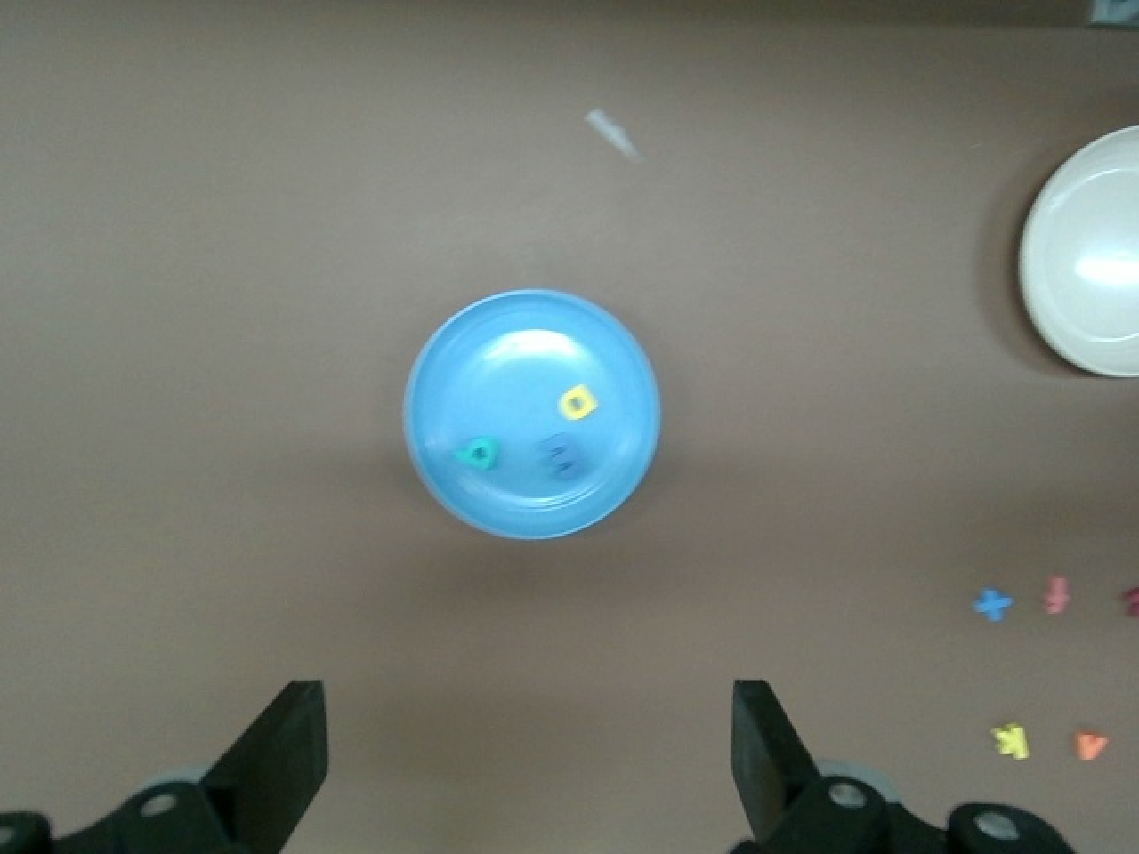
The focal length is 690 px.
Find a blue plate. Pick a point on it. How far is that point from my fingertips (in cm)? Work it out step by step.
Where the fingertips would meet: pixel (531, 695), depth ~ 16.4 cm
Blue plate: pixel (531, 404), depth ~ 56.3 cm
Ahead = object depth - fingertip depth = 56.3 - 16.4 = 39.9 cm
Right of the fingertips ~ -2.5 cm
Down from the fingertips ~ -8.7 cm
Distance = sqrt(ahead**2 + right**2 + down**2) = sqrt(39.9**2 + (-2.5)**2 + (-8.7)**2) = 40.9 cm
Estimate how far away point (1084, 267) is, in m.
0.568
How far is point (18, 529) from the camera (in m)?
0.562
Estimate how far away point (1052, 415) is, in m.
0.590
